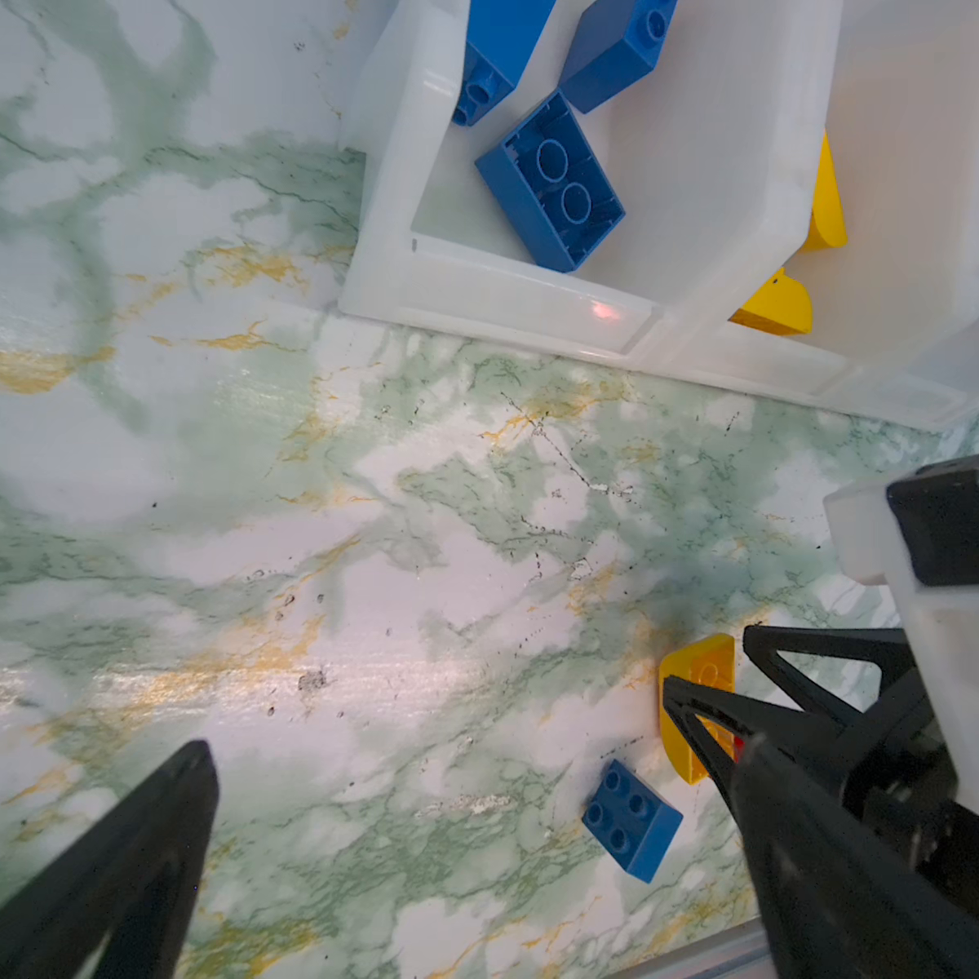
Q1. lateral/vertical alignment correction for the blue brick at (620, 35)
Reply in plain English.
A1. 5.1 cm to the right and 12.2 cm up to line up with the blue brick at (620, 35).

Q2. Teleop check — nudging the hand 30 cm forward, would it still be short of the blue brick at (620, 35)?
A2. no

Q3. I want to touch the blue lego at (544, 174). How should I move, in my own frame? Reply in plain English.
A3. Head 2.7 cm to the right, 8.3 cm up and 15.0 cm forward.

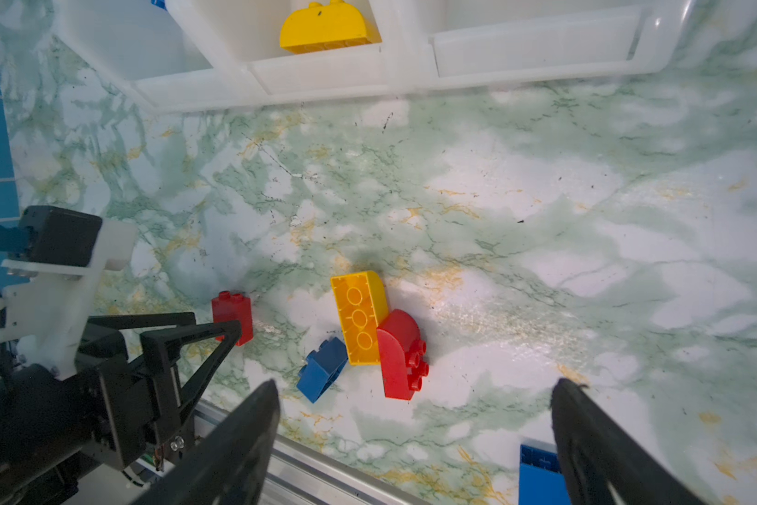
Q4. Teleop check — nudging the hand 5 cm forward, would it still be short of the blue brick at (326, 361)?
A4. yes

